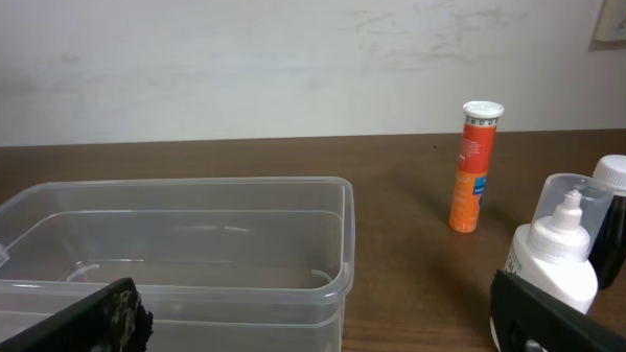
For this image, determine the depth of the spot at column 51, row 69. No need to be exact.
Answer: 621 mm.
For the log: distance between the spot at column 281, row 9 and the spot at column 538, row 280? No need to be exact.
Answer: 511 mm.
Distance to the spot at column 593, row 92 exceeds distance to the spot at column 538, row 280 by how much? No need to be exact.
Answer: 378 mm.
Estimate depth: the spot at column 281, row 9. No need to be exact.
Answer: 545 mm.
